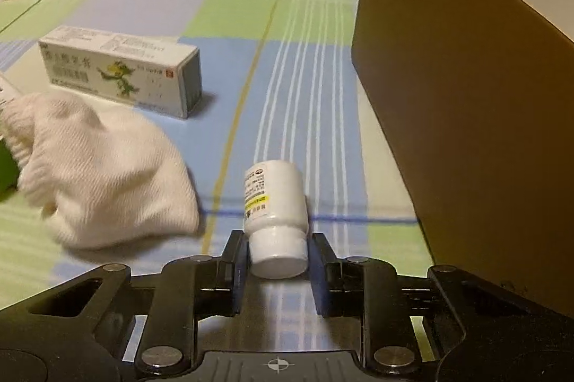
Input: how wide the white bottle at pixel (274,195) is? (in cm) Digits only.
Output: 2.3
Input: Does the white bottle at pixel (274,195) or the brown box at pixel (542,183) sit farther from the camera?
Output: white bottle
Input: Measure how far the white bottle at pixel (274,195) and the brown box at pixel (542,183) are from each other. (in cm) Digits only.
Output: 9.3
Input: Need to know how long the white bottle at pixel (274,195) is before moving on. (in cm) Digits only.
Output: 4.6
